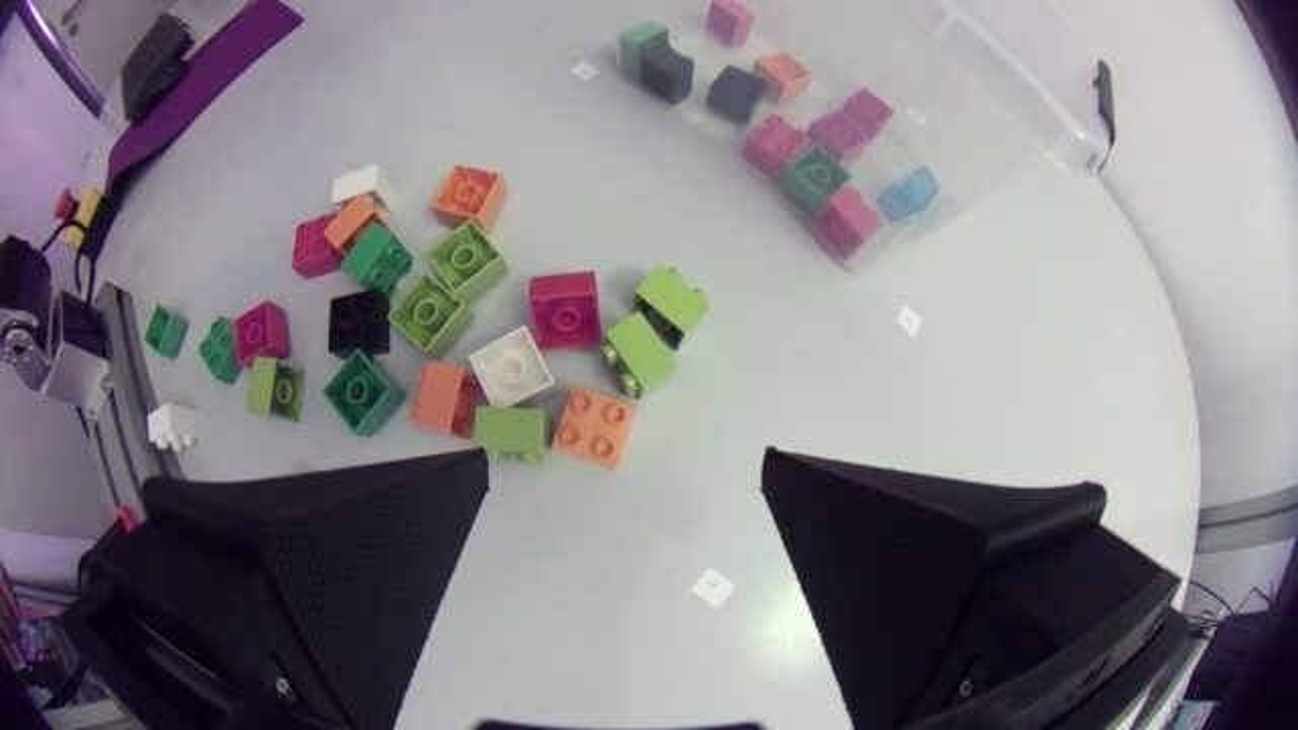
1. Planning a pinch grasp on the orange brick seen at (x=593, y=432): how wide is it in centimeters? Number only.
3.0
2. Depth estimate for the magenta brick seen at (x=777, y=140), please. Answer in centimeters. Number only.
22.7
